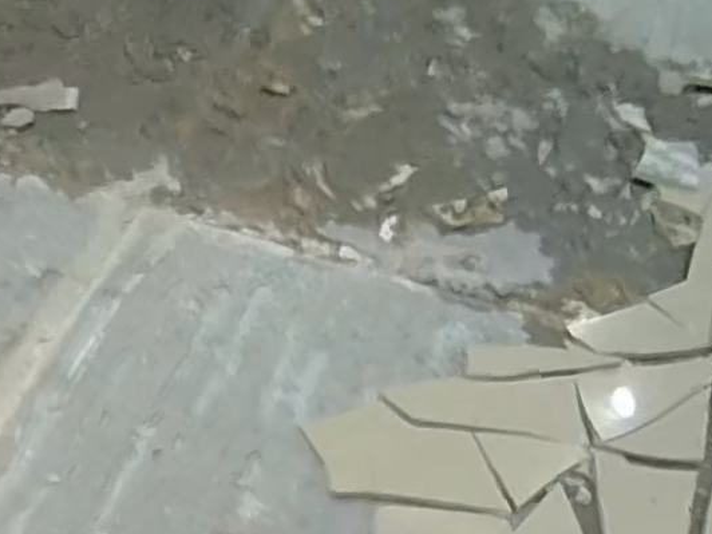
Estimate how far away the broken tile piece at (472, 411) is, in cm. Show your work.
Endpoints: (387, 402), (579, 405)
Real span ≈ 18.1 cm
Span in the image = √((579 - 387)² + (405 - 402)²) = 192 px
Focal length ≈ 830 px
Distance = focal length × real span / span in the image = 830 × 18.1 / 192 = 78.2 cm
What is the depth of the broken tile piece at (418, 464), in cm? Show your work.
Endpoints: (304, 426), (509, 512)
Real span ≈ 20.4 cm
Span in the image = √((509 - 304)² + (512 - 426)²) = 222 px
Distance = focal length × real span / span in the image = 830 × 20.4 / 222 = 76.3 cm
